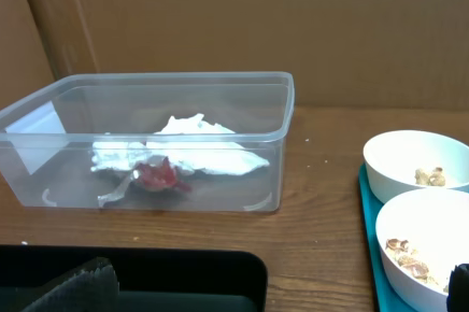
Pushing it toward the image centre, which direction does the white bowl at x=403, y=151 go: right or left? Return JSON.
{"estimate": "left"}
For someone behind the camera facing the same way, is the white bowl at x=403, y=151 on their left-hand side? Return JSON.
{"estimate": "no"}
